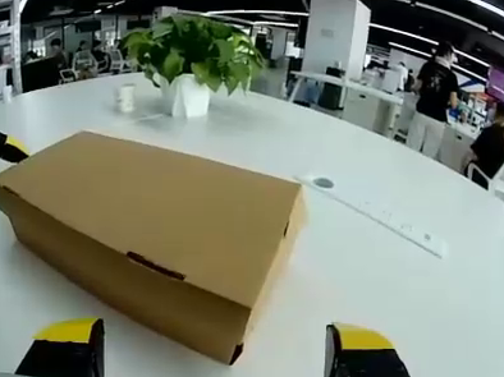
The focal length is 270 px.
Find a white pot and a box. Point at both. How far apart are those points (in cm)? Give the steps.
White pot: at (184, 95), depth ≈ 69.5 cm
Box: at (175, 238), depth ≈ 17.5 cm
Offset in the image plane ≈ 31.1 cm
Depth offset = 69.5 − 17.5 = 52.0 cm
Straight-line distance = √(offset in the image plane² + depth offset²) = √(31.1² + 52.0²) = 60.6 cm
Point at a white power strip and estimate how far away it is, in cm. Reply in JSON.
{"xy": [375, 212], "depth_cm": 38.8}
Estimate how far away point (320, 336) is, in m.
0.206
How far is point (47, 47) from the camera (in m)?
4.829
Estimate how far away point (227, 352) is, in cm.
17.3
